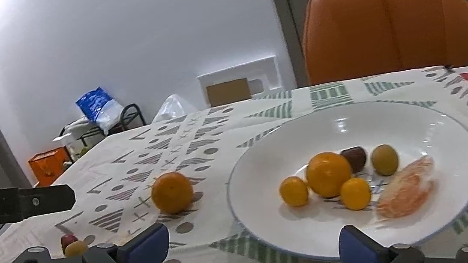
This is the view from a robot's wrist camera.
How wide is the loose orange where the fingers would close on it?

44mm

In terms of distance to the camera, which is greater: the white plate or the loose orange?

the loose orange

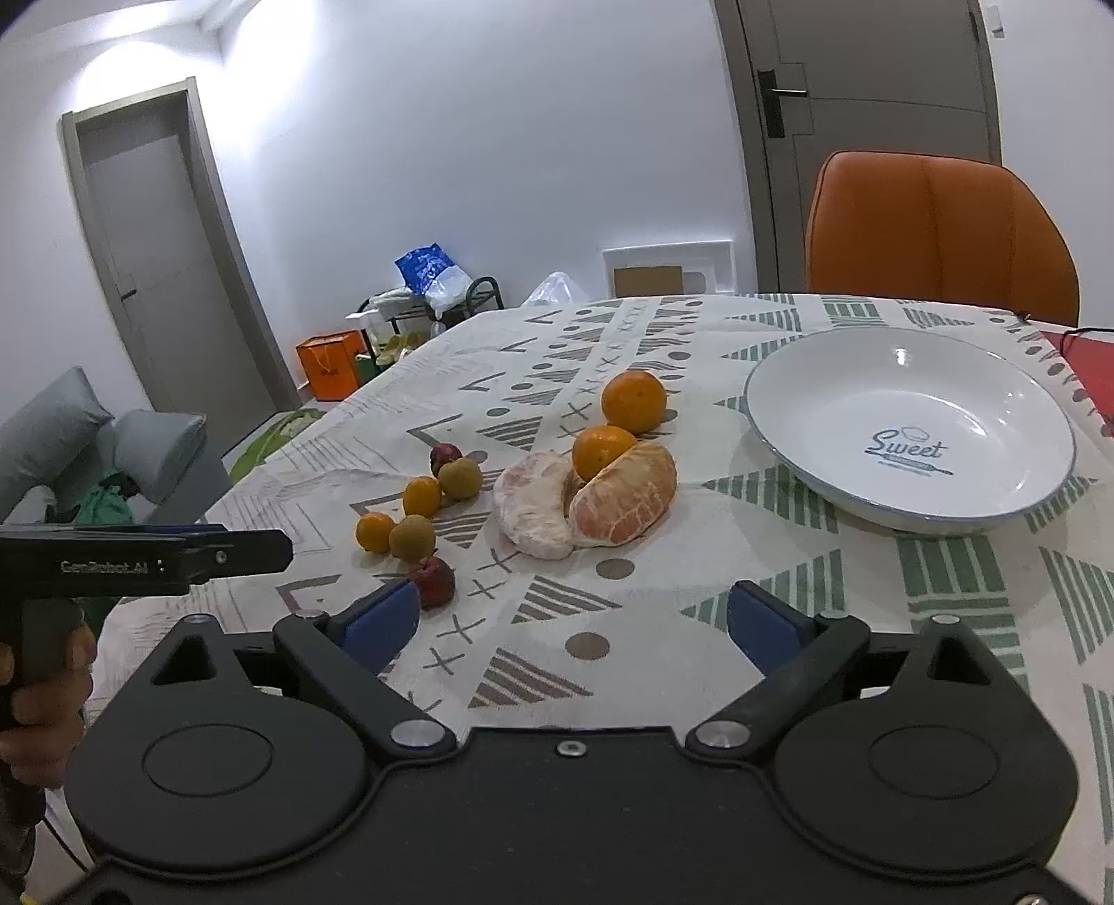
How wide is the pomelo where the fingers would close on it?

38mm

